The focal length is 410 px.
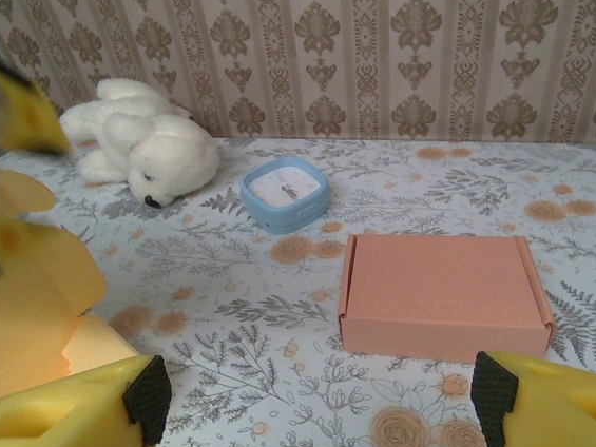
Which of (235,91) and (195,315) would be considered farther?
(235,91)

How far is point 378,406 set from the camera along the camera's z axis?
0.966 ft

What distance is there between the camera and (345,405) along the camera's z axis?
299 mm

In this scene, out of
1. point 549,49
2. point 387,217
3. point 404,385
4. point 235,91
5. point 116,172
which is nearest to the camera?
point 404,385

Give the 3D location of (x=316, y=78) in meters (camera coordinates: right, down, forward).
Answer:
(0.030, -0.228, 0.642)

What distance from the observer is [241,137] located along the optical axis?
2.457 ft

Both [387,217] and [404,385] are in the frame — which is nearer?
[404,385]

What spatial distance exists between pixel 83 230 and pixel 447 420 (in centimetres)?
47.2

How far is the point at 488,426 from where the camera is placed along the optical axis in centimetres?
8.6

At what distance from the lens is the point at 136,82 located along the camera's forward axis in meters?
0.609

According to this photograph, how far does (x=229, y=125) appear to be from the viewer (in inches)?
29.17

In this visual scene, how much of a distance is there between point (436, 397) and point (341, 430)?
72mm

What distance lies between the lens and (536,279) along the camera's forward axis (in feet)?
1.017

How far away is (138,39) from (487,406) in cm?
76.4

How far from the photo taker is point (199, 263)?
0.451 m

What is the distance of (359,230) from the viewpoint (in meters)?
0.461

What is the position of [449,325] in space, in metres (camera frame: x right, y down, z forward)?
(0.109, 0.073, 0.292)

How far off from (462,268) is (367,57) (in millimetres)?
389

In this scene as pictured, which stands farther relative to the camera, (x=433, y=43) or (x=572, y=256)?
(x=433, y=43)

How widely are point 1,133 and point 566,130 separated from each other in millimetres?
660

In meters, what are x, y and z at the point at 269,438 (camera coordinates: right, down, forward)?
(-0.020, 0.149, 0.288)

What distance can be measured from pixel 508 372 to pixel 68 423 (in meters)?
0.076

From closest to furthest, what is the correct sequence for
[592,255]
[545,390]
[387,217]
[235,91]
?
[545,390]
[592,255]
[387,217]
[235,91]
